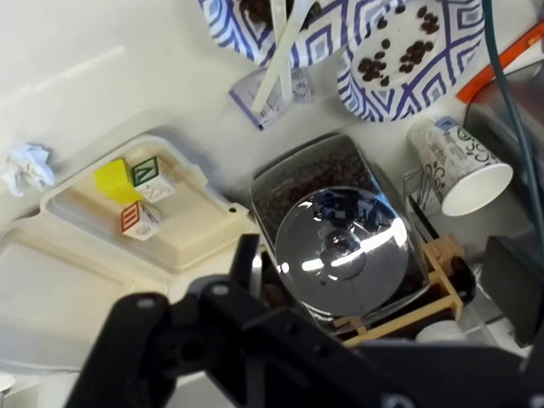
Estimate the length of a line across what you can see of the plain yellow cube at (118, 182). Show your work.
Physical size ≈ 3.5 cm
Edge pixels: (100, 192), (131, 177)
Apparent size = √((131 - 100)² + (192 - 177)²) = 34 px
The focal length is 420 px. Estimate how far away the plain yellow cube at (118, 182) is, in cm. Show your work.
Distance from the camera = focal length · physical size / apparent size = 420 · 3.5 / 34 = 43.2 cm
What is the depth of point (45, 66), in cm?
32.5
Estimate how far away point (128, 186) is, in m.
0.425
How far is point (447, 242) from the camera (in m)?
0.589
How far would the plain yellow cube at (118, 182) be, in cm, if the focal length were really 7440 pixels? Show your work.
Distance from the camera = focal length · physical size / apparent size = 7440 · 3.5 / 34 = 765.9 cm
